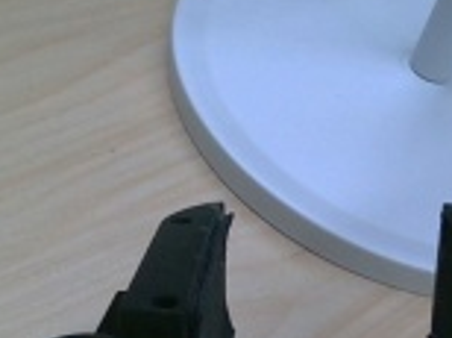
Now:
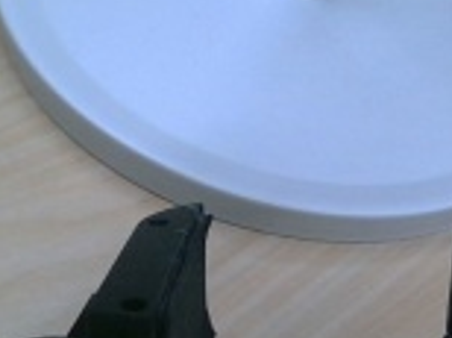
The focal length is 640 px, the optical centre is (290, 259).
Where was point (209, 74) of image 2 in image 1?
[353, 147]
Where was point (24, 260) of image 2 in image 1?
hidden
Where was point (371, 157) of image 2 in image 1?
out of view
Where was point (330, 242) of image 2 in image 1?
out of view
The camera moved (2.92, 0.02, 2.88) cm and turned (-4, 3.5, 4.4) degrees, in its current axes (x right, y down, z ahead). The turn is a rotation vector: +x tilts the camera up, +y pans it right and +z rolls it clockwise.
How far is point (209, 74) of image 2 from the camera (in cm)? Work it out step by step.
In image 1: (353, 147)
Lens distortion: small
With the camera's turn undone = (353, 147) rotated by (4, -3.5, -4.4) degrees = (304, 98)
Parallax in x = 304 - 209 = 95 px
Pixels from centre = 304 - 290 = 14 px
Depth = (focal length * move right - pixels from centre * move ahead) / parallax = (640 * 2.92 - 14 * 2.88) / 95 = (1868.8 - 40.32) / 95 = 1828.48 / 95 = 19.2 cm
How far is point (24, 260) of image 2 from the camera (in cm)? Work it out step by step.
In image 1: hidden, so can't triangulate
Estimated depth ≈ 16.0 cm
